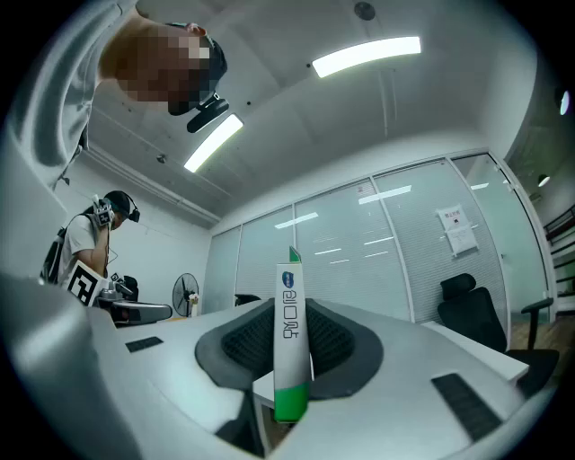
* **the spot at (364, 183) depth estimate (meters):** 1.601
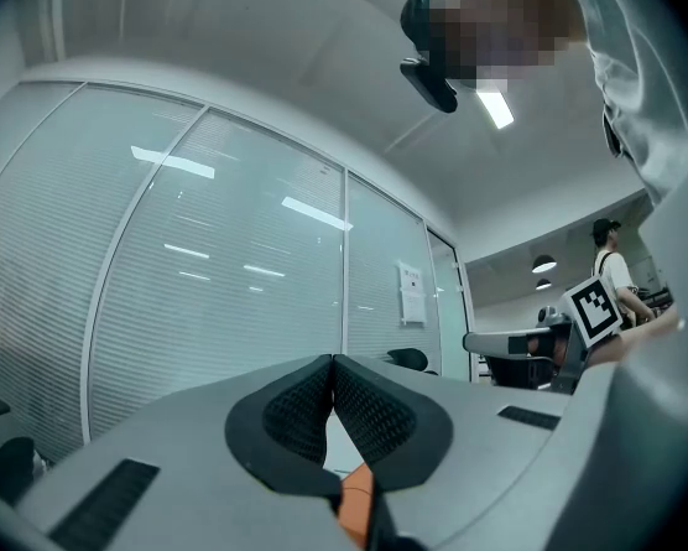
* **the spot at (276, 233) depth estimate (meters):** 0.944
